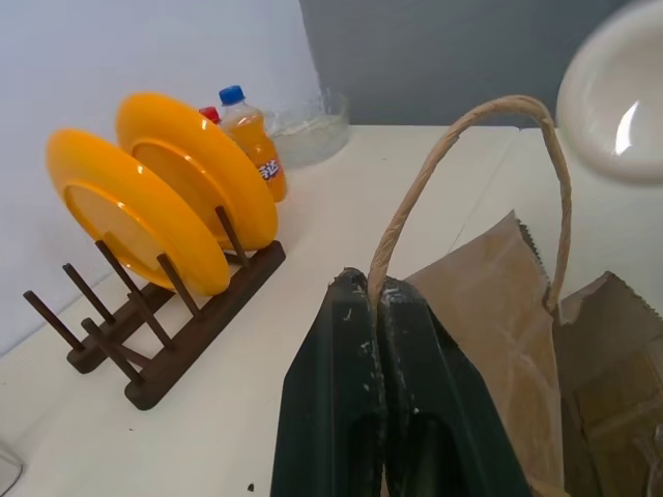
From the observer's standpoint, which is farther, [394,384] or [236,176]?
[236,176]

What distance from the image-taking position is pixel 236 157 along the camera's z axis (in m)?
0.341

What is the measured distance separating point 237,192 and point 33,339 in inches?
12.19

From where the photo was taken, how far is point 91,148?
11.58 inches

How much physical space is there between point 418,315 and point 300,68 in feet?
2.503

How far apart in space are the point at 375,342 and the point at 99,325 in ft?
1.484

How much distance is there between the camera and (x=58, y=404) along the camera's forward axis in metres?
0.366

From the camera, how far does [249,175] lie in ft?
1.153

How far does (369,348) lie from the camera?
6.6 centimetres

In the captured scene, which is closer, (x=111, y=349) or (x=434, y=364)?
(x=434, y=364)

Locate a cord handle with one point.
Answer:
(447,139)

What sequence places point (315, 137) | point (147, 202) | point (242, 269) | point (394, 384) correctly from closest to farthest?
point (394, 384) → point (147, 202) → point (242, 269) → point (315, 137)

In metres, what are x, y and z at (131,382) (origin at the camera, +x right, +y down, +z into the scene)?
(-0.168, 0.111, 0.338)

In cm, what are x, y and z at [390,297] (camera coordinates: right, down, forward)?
(1.1, 0.9, 7.8)

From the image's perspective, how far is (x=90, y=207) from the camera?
0.346 meters

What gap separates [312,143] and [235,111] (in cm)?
15.4

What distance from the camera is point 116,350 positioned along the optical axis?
324mm

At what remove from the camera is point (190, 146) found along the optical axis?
33.6 centimetres
